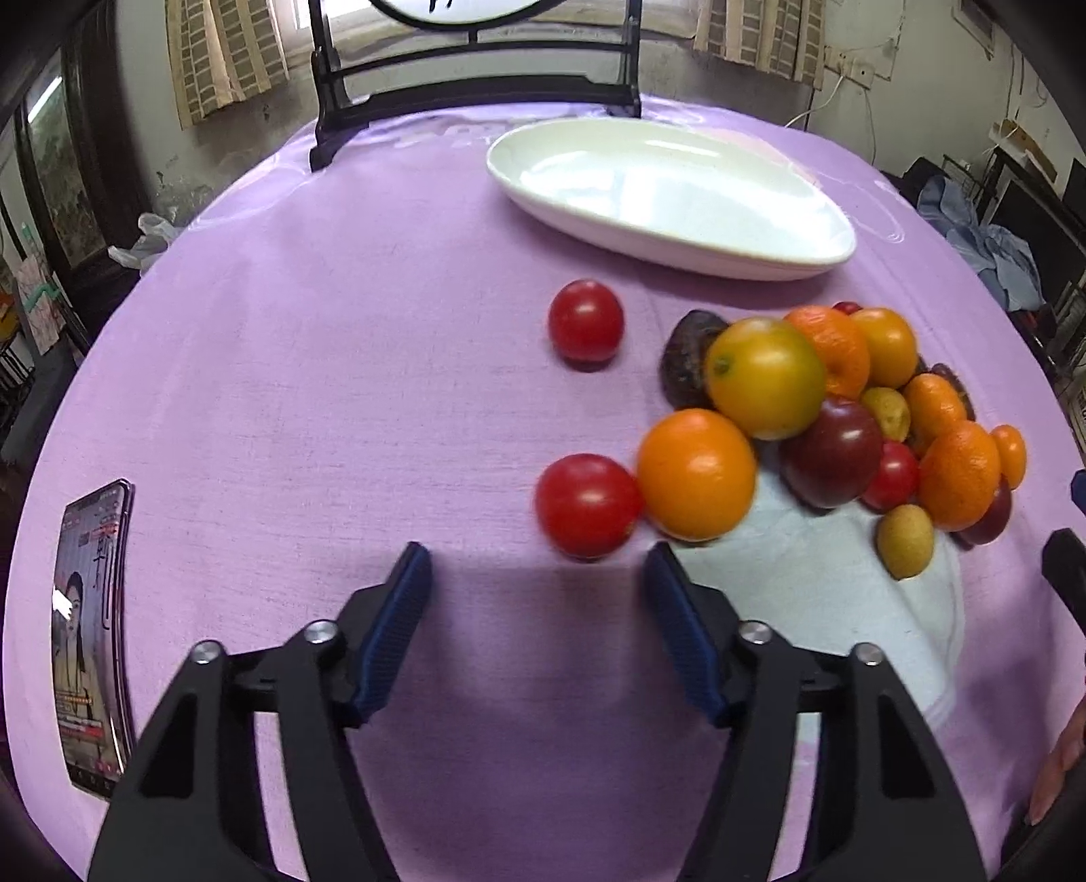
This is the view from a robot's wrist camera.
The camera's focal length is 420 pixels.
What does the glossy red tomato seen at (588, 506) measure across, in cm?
2.9 cm
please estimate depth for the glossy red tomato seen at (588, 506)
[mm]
107 mm
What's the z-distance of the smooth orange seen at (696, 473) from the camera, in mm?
107 mm
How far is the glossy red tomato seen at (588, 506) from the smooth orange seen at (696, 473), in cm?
3.1 cm
